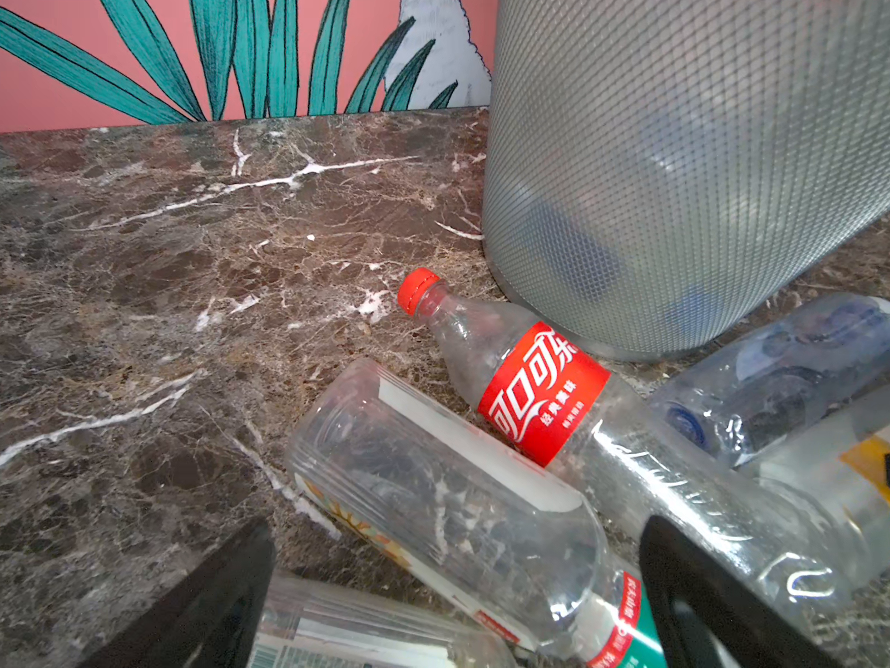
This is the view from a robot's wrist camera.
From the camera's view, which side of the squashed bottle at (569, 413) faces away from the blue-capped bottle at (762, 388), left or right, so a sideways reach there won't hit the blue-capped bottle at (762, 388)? left
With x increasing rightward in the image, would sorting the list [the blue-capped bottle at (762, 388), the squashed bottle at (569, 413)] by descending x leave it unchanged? yes
